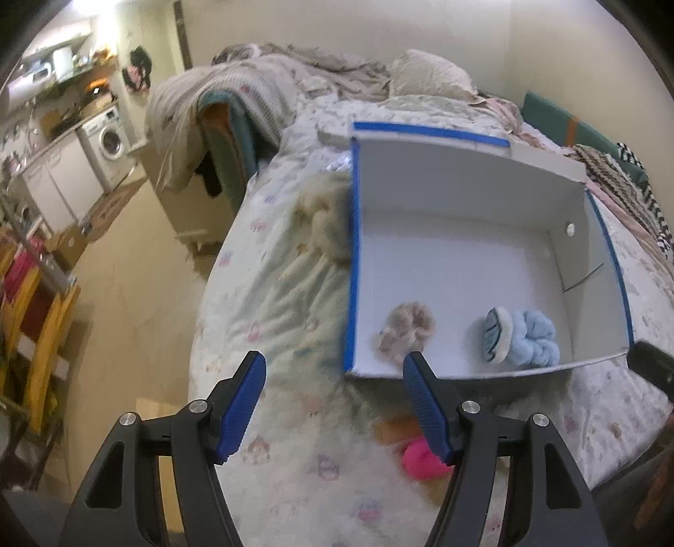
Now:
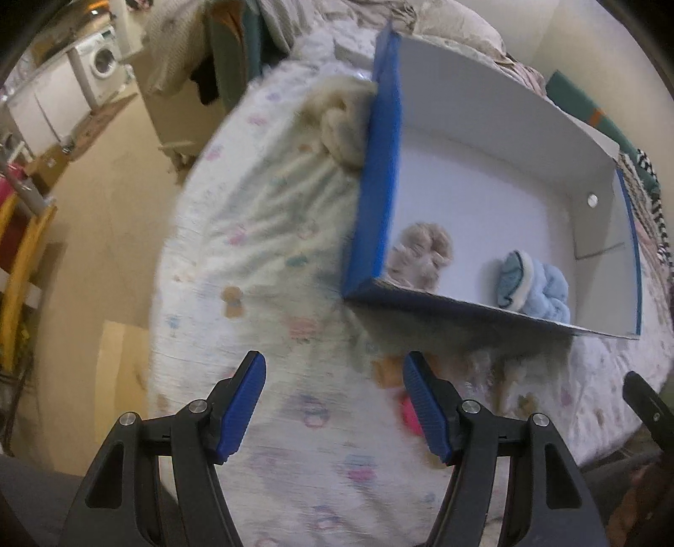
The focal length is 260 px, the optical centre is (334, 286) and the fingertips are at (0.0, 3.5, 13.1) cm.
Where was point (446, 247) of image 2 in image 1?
[427, 321]
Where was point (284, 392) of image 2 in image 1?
[301, 454]
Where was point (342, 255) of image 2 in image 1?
[340, 343]
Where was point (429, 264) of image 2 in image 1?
[413, 338]
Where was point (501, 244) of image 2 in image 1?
[482, 302]
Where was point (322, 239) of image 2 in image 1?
[322, 331]
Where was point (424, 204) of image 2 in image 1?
[405, 285]
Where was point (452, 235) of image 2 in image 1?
[432, 308]
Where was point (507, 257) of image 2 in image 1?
[488, 315]
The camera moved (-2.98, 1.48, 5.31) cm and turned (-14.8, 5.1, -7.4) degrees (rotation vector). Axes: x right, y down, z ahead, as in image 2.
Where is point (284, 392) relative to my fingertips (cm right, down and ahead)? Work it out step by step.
Match in image 1: (301, 454)
Lens distortion: too large to triangulate
Depth by eye: about 19.0 cm
Right of the camera: about -3.9 cm
Down from the camera: about 8.3 cm
From the fingertips = (right, down, depth) - fingertips = (-3.9, 8.3, 19.0) - (0.0, 3.5, 13.1) = (-3.9, 4.8, 5.9) cm
Would the fingertips close on that exact spot? no
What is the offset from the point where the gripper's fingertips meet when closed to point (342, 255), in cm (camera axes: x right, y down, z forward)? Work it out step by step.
Match in image 1: (340, 343)
Lens distortion: small
Without the rotation = (340, 343) rotated by (14.8, -5.1, 7.4) degrees = (314, 274)
Disparity in x = 314 - 342 = -28 px
Pixels from centre = 314 - 334 = -20 px
Depth = (focal length * move right - pixels from centre * move ahead) / disparity = (260 * (-2.98) - (-20) * 5.31) / (-28) = (-774.8 - (-106.2)) / (-28) = -668.6 / (-28) = 23.9 cm
Right of the camera = (x - centre x) * depth / focal length = (342 - 334) * 23.9 / 260 = 0.7 cm
Down from the camera = (y - centre y) * depth / focal length = (255 - 286) * 23.9 / 260 = -2.8 cm
From the fingertips = (right, down, depth) - fingertips = (0.7, -2.8, 23.9) - (0.0, 3.5, 13.1) = (0.7, -6.3, 10.8) cm
Would the fingertips close on that exact spot? no
